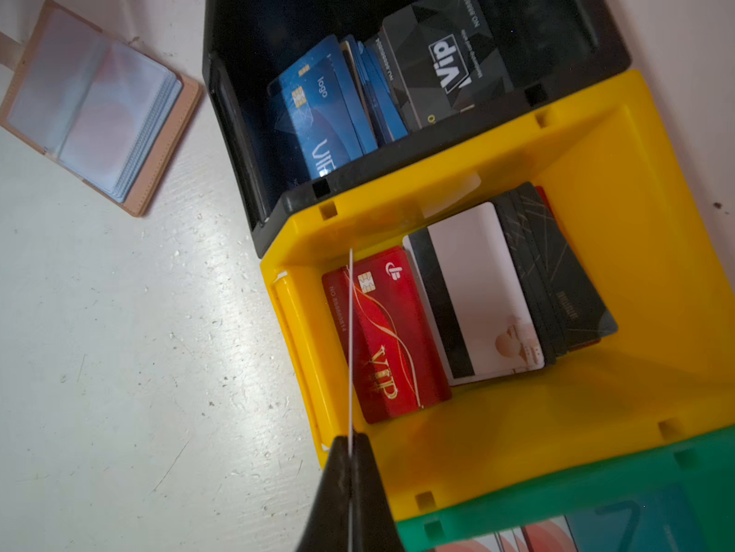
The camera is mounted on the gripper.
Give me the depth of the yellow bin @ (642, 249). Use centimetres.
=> 12.8 cm
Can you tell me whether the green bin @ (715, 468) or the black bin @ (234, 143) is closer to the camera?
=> The green bin
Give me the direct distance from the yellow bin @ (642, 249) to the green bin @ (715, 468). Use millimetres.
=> 73 mm
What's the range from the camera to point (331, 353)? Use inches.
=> 6.7 in
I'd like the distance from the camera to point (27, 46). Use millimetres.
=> 236 mm
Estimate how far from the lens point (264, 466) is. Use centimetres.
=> 20.8 cm
